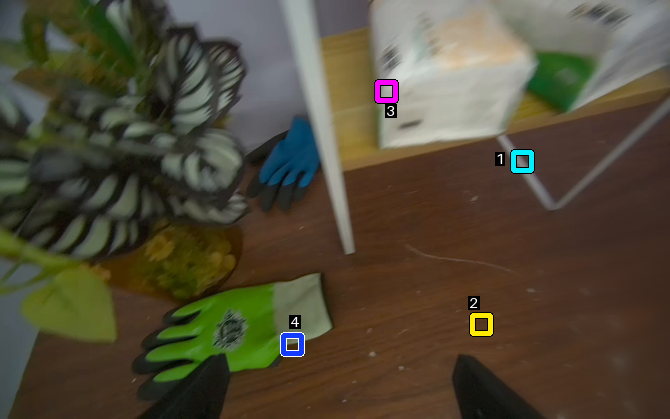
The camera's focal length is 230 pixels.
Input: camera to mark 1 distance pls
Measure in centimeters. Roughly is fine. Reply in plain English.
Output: 36 cm from the camera.
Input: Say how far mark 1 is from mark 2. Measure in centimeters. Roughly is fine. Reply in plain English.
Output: About 25 cm apart.
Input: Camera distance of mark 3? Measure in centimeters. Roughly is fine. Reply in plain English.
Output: That's 15 cm.
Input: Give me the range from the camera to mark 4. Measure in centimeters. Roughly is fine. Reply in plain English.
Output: Roughly 28 cm from the viewpoint.
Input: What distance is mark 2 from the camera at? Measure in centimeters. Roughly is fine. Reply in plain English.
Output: Around 27 cm.
